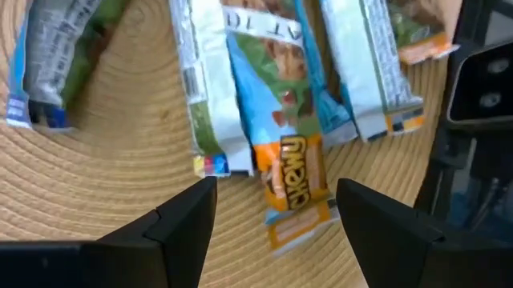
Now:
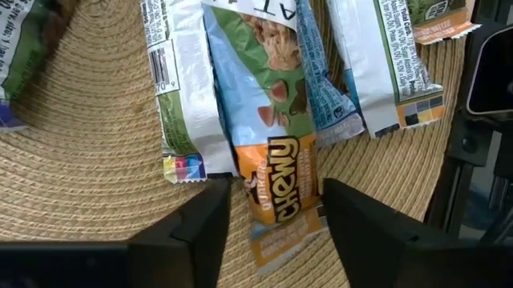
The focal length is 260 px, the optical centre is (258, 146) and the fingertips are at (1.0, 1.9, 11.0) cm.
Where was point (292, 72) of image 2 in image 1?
[299, 82]
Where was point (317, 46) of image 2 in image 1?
[317, 64]
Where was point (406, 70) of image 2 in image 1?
[392, 85]
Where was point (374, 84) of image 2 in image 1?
[365, 96]
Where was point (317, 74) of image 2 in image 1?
[317, 88]
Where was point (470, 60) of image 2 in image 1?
[451, 76]
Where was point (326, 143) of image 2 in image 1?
[325, 146]
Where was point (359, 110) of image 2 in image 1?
[353, 119]
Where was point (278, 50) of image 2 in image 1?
[287, 65]
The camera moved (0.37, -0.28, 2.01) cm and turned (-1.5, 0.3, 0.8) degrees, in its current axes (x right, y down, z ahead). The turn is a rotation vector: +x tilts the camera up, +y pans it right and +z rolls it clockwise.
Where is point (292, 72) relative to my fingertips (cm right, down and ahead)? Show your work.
Match in image 1: (299, 82)
Lens distortion: small
Without the rotation = (299, 82) rotated by (1.5, -0.3, -0.8) degrees = (297, 74)
Parallax in x = 297 - 292 = 5 px, too small to triangulate
Depth by eye ≈ 9.2 cm
Right of the camera = (x - centre x) * depth / focal length = (292 - 258) * 9.2 / 260 = 1.2 cm
Down from the camera = (y - centre y) * depth / focal length = (72 - 146) * 9.2 / 260 = -2.6 cm
Offset = (right, down, depth) - fingertips = (1.2, -2.6, 9.2) - (1.0, 1.9, 11.0) = (0.2, -4.5, -1.8) cm
If I closed now, would that point be between the fingertips? no
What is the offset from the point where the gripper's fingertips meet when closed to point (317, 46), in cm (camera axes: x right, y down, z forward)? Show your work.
Match in image 1: (317, 64)
Lens distortion: small
Without the rotation = (317, 64) rotated by (1.5, -0.3, -0.8) degrees = (315, 56)
Parallax in y = 56 - 46 = 10 px
Pixels from centre = 56 - 146 = -90 px
Depth = (focal length * move down - pixels from centre * move ahead) / parallax = (260 * (-0.28) - (-90) * 2.01) / 10 = (-72.8 - (-180.9)) / 10 = 108.1 / 10 = 10.8 cm
Right of the camera = (x - centre x) * depth / focal length = (317 - 258) * 10.8 / 260 = 2.5 cm
Down from the camera = (y - centre y) * depth / focal length = (46 - 146) * 10.8 / 260 = -4.2 cm
Offset = (right, down, depth) - fingertips = (2.5, -4.2, 10.8) - (1.0, 1.9, 11.0) = (1.5, -6.1, -0.2) cm
If I closed now, would that point be between the fingertips? no
